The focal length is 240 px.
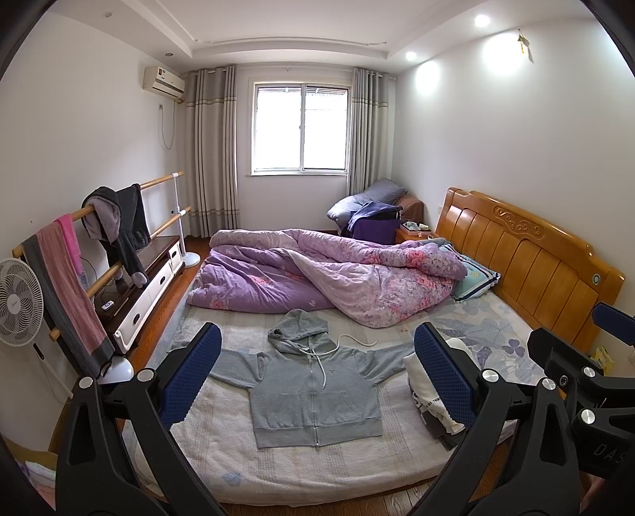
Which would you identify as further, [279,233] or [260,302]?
[279,233]

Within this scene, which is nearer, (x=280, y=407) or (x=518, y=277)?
(x=280, y=407)

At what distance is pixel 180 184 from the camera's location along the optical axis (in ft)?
9.337

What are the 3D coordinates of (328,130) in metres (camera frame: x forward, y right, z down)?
(3.159, 0.168, -1.787)

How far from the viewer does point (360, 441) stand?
22.74 inches

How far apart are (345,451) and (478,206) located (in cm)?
188.0

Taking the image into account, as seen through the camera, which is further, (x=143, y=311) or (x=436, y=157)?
(x=436, y=157)

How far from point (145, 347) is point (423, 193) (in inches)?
123.48

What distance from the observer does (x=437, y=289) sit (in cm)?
122.8

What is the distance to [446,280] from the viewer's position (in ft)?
4.185

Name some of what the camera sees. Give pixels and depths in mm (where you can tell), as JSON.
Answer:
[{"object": "fan", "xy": [18, 302]}, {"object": "rumpled purple floral quilt", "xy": [326, 274], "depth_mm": 1277}, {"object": "low cabinet", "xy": [147, 278]}, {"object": "wooden headboard", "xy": [524, 254], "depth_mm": 1090}, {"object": "grey zip hoodie", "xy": [314, 391], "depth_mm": 763}]

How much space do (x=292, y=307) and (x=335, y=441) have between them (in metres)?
0.709

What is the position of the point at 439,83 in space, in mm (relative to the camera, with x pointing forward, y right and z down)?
(1873, 1326, -1850)

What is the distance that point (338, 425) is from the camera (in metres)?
0.637

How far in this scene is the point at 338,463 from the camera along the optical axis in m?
0.507

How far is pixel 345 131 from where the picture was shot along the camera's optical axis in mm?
3182

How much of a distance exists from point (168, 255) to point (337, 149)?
263.0cm

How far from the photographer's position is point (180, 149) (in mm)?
2731
